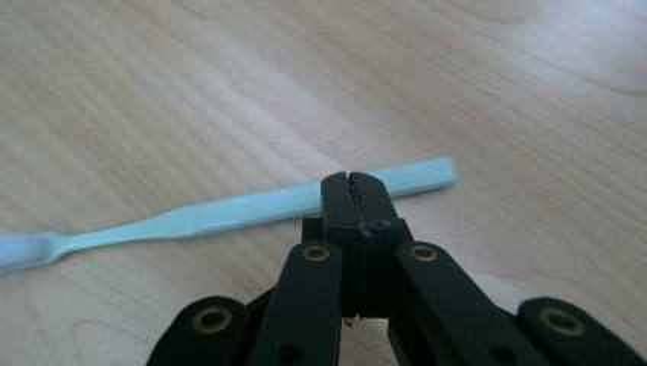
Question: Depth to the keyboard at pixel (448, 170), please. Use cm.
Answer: not in this picture

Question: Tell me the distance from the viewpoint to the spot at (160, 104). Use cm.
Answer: 14.5

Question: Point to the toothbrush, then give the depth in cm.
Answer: (229, 212), 12.7cm

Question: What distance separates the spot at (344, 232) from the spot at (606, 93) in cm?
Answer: 15.1

